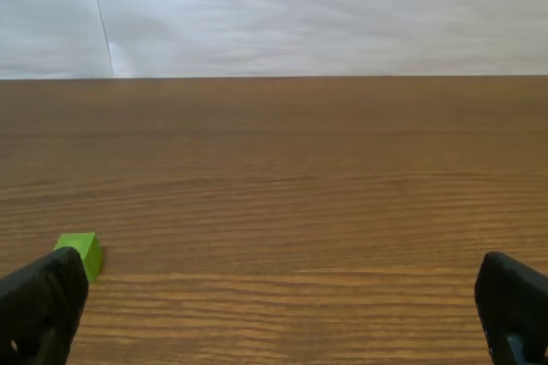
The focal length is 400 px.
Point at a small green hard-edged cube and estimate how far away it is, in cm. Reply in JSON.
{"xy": [76, 238], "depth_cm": 30.6}
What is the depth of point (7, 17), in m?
0.568
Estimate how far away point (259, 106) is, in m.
0.545
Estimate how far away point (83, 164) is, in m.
0.431
